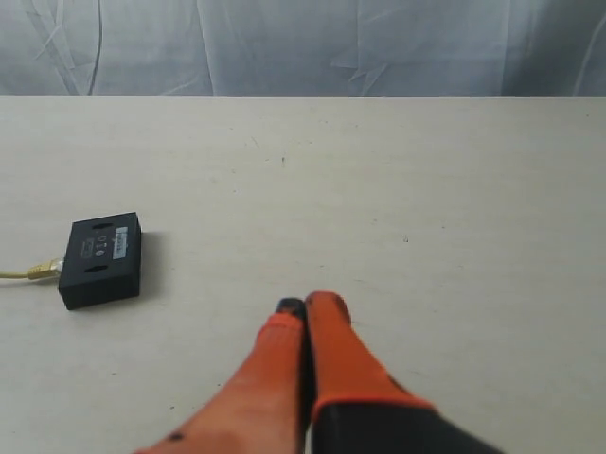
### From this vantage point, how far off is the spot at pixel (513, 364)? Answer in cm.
Around 30.9 centimeters.

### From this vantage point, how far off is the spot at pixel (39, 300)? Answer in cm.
Around 37.1 centimeters.

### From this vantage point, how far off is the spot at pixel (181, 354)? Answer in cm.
Around 32.5 centimeters.

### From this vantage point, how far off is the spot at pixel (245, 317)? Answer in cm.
Around 35.0 centimeters.

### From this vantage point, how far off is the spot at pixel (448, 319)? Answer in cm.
Around 34.2 centimeters.

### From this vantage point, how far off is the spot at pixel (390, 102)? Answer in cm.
Around 65.6 centimeters.

